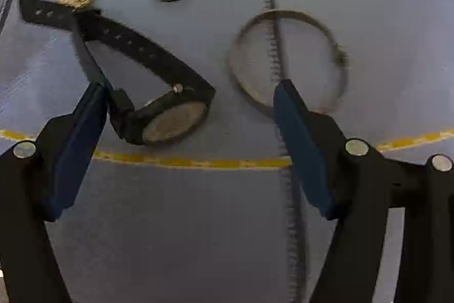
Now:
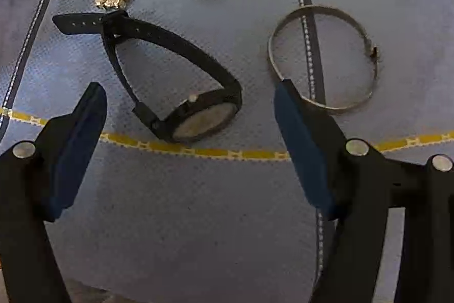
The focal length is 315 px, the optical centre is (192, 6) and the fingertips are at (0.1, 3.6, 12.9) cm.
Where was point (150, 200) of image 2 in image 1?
[118, 210]
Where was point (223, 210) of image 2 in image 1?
[192, 220]
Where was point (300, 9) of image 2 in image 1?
[265, 13]
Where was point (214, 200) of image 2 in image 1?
[183, 208]
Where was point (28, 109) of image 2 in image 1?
out of view
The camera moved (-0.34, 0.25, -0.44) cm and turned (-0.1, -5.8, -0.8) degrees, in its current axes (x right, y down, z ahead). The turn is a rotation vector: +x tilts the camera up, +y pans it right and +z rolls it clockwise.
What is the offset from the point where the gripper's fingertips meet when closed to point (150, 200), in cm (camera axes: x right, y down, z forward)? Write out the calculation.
Same point in image 1: (118, 210)
Lens distortion: too large to triangulate
Depth ≈ 11.6 cm
Right of the camera ≈ -1.8 cm
Down from the camera ≈ 8.3 cm
From the fingertips = (right, down, depth) − fingertips = (-1.8, 8.3, 11.6) − (0.1, 3.6, 12.9) = (-1.9, 4.7, -1.3) cm
Between the fingers? no
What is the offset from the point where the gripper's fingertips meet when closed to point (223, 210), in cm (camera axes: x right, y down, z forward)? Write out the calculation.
Same point in image 1: (192, 220)
Lens distortion: too large to triangulate
Depth ≈ 11.0 cm
Right of the camera ≈ 1.3 cm
Down from the camera ≈ 8.5 cm
From the fingertips = (right, down, depth) − fingertips = (1.3, 8.5, 11.0) − (0.1, 3.6, 12.9) = (1.2, 4.9, -1.9) cm
Between the fingers? no
